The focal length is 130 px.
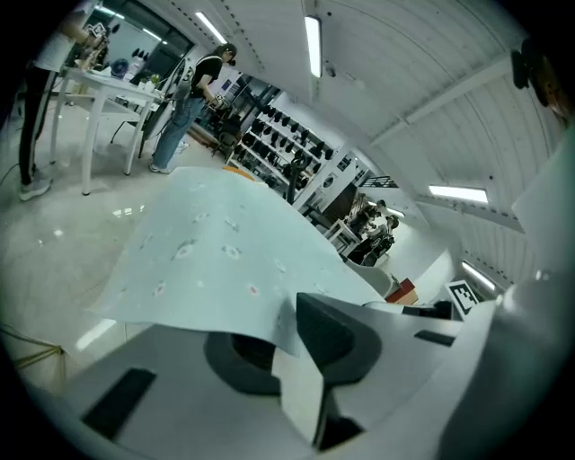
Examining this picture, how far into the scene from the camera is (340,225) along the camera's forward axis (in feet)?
8.994

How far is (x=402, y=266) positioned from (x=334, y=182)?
4.082 meters

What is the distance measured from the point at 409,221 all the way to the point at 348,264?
496.7 centimetres

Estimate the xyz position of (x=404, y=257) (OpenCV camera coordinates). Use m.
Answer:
(3.767, 0.927, 3.494)

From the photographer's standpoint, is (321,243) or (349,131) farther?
(349,131)

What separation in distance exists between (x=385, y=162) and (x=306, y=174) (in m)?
2.194

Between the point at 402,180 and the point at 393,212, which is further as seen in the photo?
the point at 393,212

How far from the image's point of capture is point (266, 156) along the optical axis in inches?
117.66

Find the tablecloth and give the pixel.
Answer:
(216,261)

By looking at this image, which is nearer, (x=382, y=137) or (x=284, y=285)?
(x=284, y=285)

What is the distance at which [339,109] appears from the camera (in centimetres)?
261.7

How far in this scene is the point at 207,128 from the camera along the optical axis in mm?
4111

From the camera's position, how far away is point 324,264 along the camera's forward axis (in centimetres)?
36.6

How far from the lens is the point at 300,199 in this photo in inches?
142.70

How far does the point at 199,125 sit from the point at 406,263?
841.9 cm

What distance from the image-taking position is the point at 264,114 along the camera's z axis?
2630 mm

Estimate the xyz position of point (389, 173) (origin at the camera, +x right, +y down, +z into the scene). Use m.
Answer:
(2.712, -1.452, 2.951)

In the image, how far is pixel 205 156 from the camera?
99.84 inches
